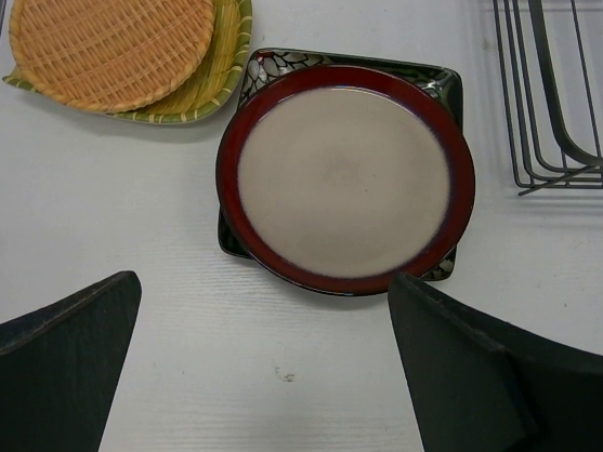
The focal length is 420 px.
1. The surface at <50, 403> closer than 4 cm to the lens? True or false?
False.
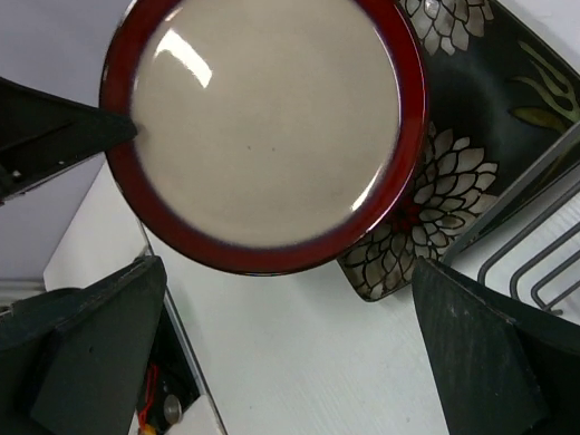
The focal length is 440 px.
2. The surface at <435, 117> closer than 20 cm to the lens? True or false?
False.
